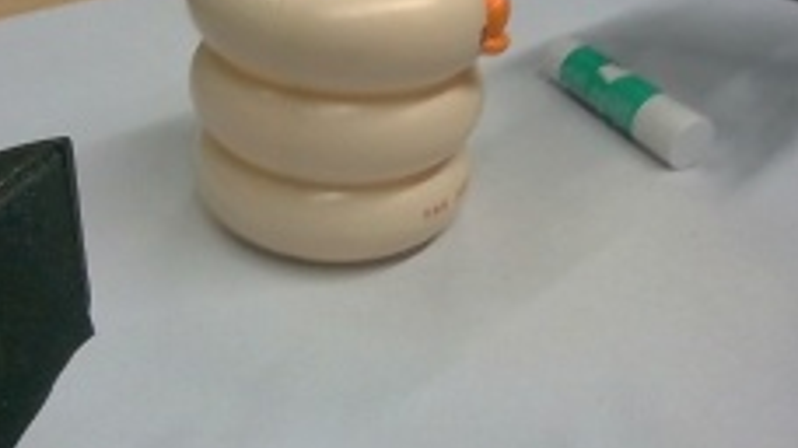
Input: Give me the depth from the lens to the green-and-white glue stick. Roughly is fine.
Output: about 36 cm
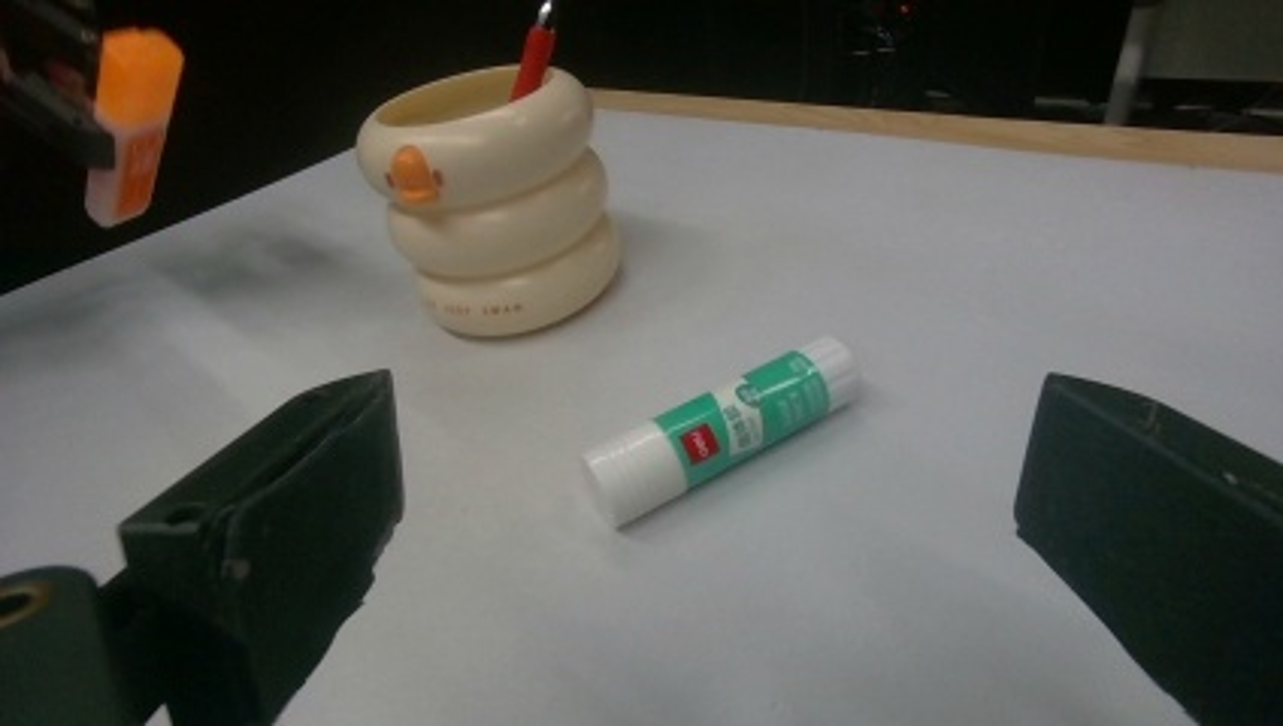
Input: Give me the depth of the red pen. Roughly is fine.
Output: about 29 cm
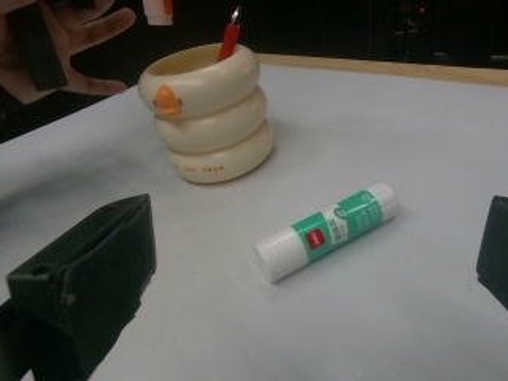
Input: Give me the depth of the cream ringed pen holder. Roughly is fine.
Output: about 26 cm
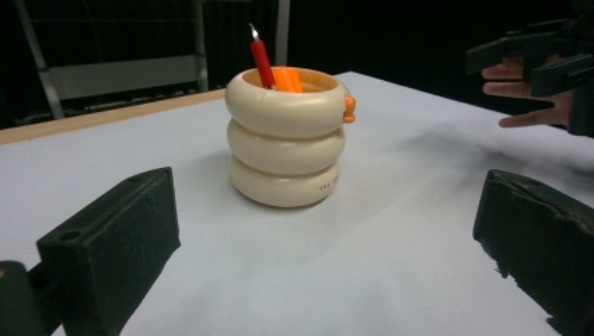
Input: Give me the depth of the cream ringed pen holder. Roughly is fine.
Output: about 22 cm
